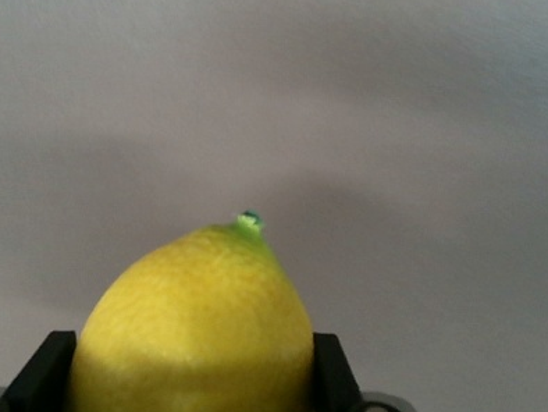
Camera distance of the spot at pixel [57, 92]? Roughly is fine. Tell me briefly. The camera is 21cm from the spot at pixel [57, 92].
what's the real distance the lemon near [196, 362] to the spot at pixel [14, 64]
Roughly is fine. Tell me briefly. It comes to 15cm.
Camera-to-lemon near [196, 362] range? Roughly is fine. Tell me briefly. That's 13cm.
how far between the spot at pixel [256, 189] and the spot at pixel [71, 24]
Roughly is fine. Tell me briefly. My estimate is 10cm.
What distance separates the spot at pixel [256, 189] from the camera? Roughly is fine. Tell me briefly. It's roughly 22cm from the lens.
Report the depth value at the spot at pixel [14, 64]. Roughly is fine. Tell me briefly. Maybe 20cm.
